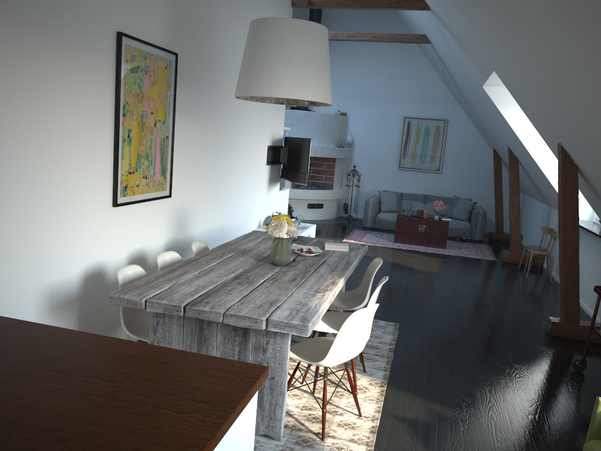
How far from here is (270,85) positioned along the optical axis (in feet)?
11.0

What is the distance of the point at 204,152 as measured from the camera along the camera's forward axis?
5024 mm

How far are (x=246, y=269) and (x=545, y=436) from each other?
218cm

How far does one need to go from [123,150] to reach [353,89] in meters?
8.90

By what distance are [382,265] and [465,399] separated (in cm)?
394

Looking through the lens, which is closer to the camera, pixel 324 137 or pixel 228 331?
pixel 228 331

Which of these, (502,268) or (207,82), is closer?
(207,82)

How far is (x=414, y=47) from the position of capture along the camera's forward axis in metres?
11.4

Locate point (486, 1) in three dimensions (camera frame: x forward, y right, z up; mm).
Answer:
(4084, 1462, 1757)

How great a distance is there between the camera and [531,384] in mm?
3961

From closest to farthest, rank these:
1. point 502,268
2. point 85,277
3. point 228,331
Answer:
point 228,331 < point 85,277 < point 502,268

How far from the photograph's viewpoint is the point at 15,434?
1.29 metres

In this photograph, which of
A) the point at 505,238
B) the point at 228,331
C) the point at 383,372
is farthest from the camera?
the point at 505,238

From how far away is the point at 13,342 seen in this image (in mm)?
1819

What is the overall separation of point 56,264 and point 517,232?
727 centimetres

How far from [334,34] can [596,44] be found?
22.8 feet

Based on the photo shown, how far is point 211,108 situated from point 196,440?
13.6 feet

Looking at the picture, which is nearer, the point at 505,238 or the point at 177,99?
the point at 177,99

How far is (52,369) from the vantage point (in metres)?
1.65

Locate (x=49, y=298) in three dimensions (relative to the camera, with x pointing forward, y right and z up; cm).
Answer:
(314, -152, -44)

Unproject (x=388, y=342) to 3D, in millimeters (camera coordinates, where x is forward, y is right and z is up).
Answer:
(4578, 772, -1025)

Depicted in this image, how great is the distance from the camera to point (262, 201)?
6.95 m

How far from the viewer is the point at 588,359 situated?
458cm
